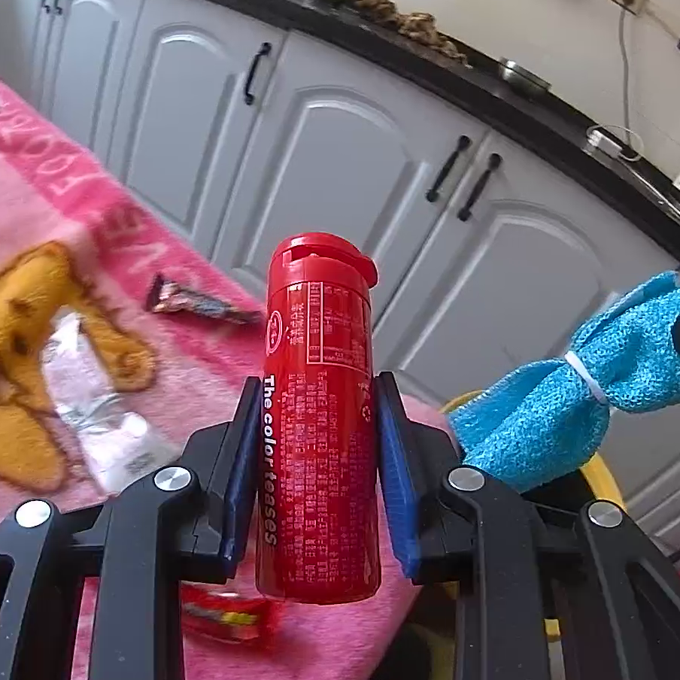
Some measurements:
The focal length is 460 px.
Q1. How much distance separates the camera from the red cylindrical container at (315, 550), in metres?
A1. Approximately 0.085 metres

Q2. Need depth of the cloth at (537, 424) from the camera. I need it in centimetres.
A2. Approximately 17.5 centimetres

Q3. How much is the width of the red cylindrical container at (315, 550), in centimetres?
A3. Approximately 2.4 centimetres

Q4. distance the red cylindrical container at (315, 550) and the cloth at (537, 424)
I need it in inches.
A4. Approximately 5.2 inches

